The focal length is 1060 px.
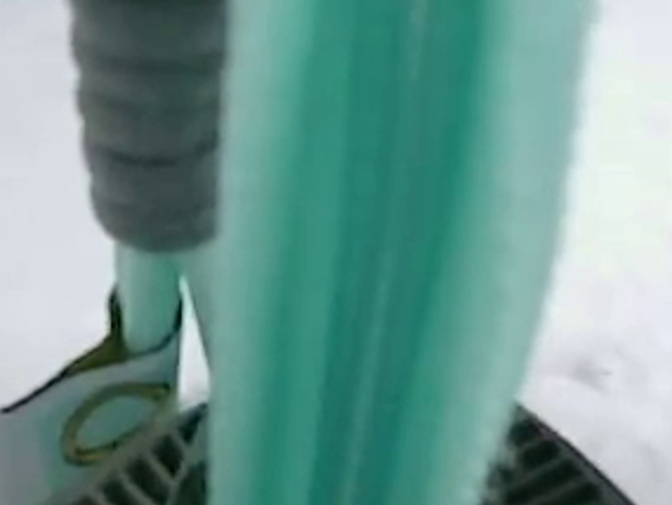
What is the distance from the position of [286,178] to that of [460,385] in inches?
1.04

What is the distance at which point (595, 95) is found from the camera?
36.9 centimetres

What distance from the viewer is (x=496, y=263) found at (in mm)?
97

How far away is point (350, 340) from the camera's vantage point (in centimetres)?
10.2

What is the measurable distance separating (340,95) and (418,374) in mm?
29

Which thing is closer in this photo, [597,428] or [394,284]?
[394,284]

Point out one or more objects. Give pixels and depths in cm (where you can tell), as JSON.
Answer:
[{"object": "pouch", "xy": [409, 121], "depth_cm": 9.3}, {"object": "grey ribbed cylinder", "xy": [147, 74]}, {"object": "small white tag", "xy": [71, 418]}]

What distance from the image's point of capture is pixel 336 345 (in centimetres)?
10.2

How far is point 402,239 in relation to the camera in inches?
3.84

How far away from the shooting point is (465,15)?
0.296 feet

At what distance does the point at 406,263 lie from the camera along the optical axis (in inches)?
3.88

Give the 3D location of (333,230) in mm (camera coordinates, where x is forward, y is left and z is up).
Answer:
(97, 0, 2)

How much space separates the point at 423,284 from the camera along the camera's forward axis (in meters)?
0.10

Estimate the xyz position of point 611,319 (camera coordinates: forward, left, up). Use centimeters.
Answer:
(29.6, -7.5, -1.8)
